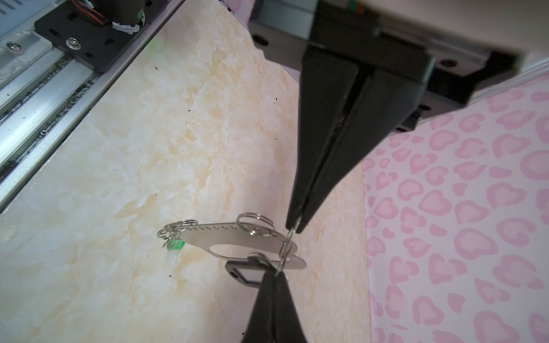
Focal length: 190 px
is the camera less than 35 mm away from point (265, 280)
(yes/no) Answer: No.
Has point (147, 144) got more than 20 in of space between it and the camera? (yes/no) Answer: No.
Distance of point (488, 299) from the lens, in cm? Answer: 41.1 cm.
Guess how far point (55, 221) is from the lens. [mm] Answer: 201 mm.
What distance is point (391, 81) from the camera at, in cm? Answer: 6.9 cm.
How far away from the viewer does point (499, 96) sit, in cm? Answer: 54.9 cm.
